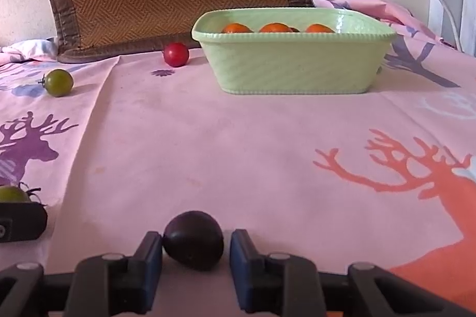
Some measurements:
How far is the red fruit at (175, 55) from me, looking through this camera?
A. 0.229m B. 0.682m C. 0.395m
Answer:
C. 0.395m
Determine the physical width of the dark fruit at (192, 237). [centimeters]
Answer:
2.3cm
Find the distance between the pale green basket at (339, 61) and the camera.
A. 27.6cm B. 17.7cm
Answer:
A. 27.6cm
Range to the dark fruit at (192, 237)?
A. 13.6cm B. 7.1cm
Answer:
A. 13.6cm
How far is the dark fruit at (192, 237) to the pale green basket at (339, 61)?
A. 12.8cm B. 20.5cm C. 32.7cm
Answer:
B. 20.5cm
